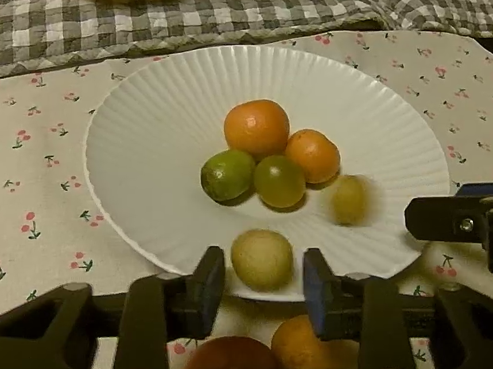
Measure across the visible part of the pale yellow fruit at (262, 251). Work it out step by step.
Physical span ≈ 2.3 cm
Edges: (262, 229), (262, 292)
Span in pixels = 292 − 229 = 63 px
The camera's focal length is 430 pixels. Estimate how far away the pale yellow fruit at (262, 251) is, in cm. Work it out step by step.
Depth = focal length × physical span ÷ span in pixels = 430 × 2.3 ÷ 63 = 15.7 cm
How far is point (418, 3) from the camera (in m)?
0.467
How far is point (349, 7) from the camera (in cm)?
41.6
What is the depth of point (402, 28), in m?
0.464
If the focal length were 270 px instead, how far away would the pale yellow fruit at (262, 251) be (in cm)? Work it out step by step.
Depth = focal length × physical span ÷ span in pixels = 270 × 2.3 ÷ 63 = 9.9 cm
